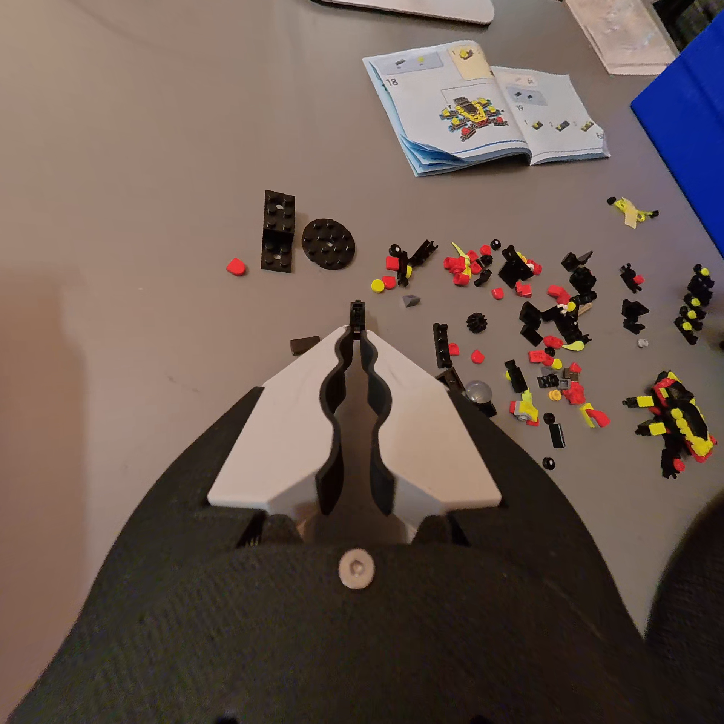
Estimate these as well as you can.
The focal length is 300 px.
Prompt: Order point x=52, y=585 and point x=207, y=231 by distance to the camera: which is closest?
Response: Point x=52, y=585.

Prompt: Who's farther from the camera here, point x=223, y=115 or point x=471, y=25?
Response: Point x=471, y=25.

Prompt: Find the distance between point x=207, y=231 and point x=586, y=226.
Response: 12.5 inches.

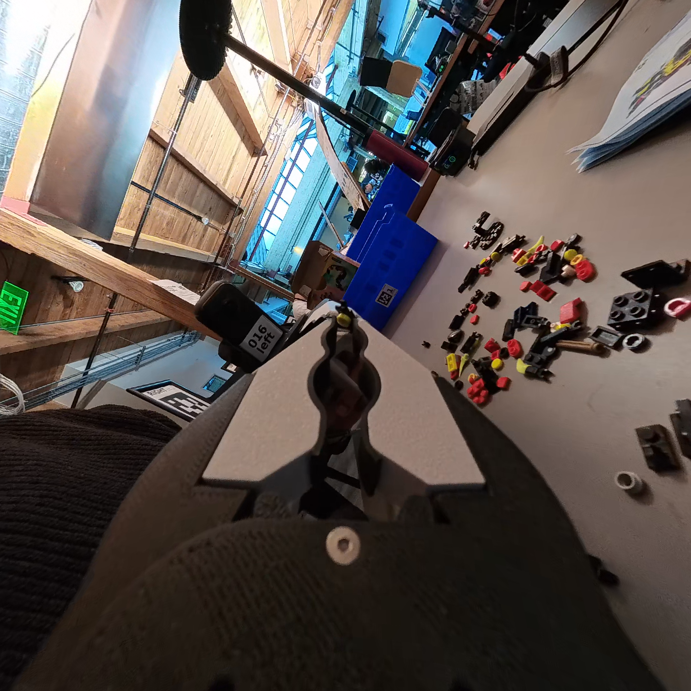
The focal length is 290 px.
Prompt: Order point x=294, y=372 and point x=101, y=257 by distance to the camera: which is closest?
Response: Point x=294, y=372.

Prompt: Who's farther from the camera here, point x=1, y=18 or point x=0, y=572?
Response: Point x=1, y=18.

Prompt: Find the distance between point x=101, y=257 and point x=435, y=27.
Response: 227.5 inches.

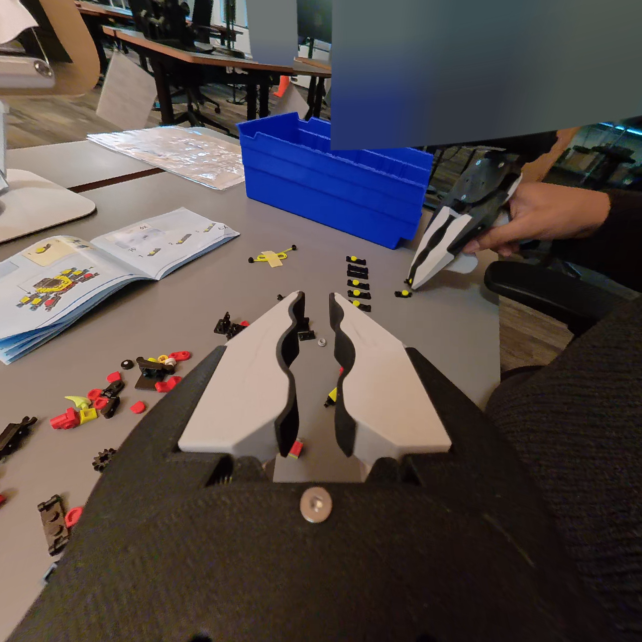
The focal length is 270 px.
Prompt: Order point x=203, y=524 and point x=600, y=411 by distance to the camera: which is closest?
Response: Point x=203, y=524.

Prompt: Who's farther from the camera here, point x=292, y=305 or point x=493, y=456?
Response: Point x=292, y=305.

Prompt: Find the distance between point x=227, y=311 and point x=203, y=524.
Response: 9.6 inches.

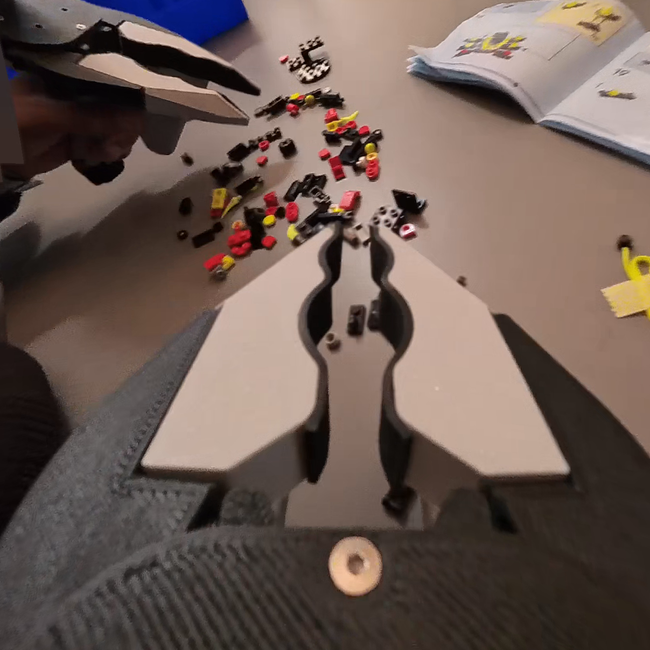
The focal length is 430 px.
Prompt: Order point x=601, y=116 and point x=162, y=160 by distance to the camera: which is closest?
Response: Point x=601, y=116.

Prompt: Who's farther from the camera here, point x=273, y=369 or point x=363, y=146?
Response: Point x=363, y=146.

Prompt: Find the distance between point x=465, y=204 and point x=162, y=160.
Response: 11.4 inches.

